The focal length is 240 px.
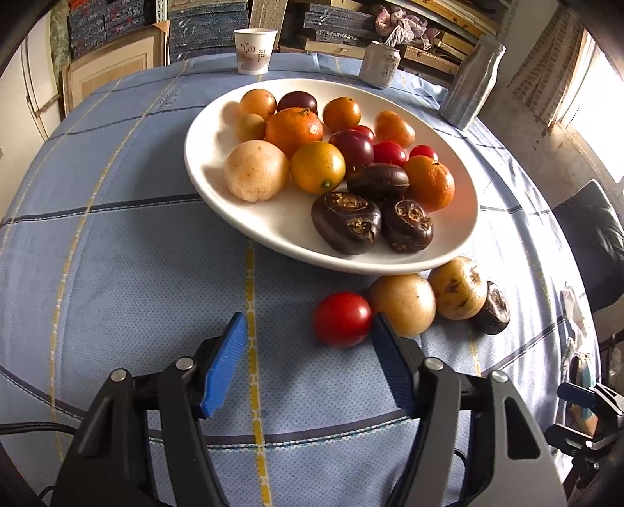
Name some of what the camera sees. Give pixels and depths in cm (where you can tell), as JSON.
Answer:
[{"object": "dark chestnut", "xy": [493, 308], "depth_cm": 13.4}, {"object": "paper cup", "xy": [256, 51]}, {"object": "metal bottle", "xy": [472, 86], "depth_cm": 26.5}, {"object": "red tomato", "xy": [342, 319], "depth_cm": 10.9}, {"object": "can", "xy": [380, 64], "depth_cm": 30.8}, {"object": "white oval plate", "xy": [273, 230]}]

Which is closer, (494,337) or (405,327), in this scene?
(405,327)

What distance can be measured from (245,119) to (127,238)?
0.437 ft

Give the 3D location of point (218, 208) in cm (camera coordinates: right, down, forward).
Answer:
(-4.7, -2.6, 11.7)

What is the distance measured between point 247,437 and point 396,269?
11.8cm

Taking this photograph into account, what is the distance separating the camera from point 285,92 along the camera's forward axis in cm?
22.2

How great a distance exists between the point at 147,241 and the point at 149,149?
11.8 cm

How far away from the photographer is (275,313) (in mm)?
133

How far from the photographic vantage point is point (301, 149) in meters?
0.14

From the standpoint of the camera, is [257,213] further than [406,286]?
Yes

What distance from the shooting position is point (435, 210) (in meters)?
0.17

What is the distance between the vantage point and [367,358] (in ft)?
0.42

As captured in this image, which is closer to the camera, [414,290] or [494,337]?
[414,290]

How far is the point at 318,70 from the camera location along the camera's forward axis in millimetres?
355

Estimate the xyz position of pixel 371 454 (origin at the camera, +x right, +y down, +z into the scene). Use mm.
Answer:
(36, 112, 99)

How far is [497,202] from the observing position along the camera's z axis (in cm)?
24.1

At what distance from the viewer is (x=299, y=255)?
11.2cm
